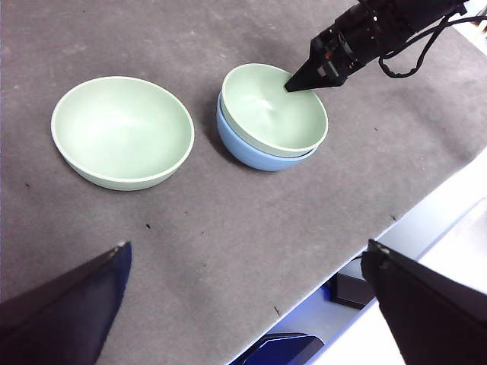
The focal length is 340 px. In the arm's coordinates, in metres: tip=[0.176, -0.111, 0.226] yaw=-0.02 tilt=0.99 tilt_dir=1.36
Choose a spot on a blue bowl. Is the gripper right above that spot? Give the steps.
Blue bowl: at (232, 141)
Going straight down, the gripper lands at: (182, 350)
Offset right in the image ≈ 0.029 m
Offset up in the image ≈ 0.211 m
Image right, in the arm's axes = (cos(yaw), sin(yaw)) = (cos(-0.02), sin(-0.02)) = (1.000, -0.020)
Image up, in the arm's axes = (-sin(yaw), cos(yaw)) = (0.020, 1.000)
Move = offset right × image right + offset up × image up = 0.029 × (1.000, -0.020) + 0.211 × (0.020, 1.000) = (0.033, 0.210) m
Target = tip + move = (0.176, -0.111) + (0.033, 0.210) = (0.209, 0.099) m
Length of the move = √(0.033² + 0.210²) = 0.213 m
Lined up (within 0.02 m)? 0.213 ≥ 0.02, so no
